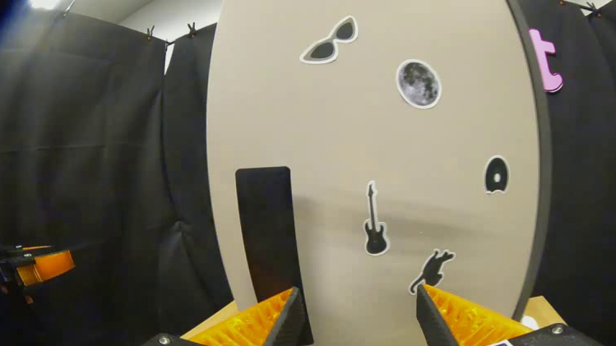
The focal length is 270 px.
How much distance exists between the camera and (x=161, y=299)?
31.53 inches

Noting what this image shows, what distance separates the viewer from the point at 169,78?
3.435 ft

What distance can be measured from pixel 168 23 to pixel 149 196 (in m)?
1.085

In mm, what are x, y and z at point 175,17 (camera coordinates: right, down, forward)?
(-804, -968, 1101)

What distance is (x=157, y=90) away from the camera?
3.334 ft

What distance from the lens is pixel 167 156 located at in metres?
1.005

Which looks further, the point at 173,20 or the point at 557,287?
the point at 173,20

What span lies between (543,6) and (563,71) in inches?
5.52

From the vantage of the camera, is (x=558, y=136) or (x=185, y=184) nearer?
(x=558, y=136)

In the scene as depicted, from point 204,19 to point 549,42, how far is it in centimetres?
140.6

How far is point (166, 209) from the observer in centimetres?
96.0

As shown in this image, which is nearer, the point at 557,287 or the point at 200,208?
the point at 557,287

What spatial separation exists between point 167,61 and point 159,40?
0.478 ft

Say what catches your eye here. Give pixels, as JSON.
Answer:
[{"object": "door", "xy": [377, 181]}]

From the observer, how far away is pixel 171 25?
1109mm

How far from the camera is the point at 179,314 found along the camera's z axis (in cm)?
83.5

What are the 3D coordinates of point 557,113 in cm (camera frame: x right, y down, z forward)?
(35.9, -10.1, 24.5)

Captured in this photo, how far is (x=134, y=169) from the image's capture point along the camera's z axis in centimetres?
86.9
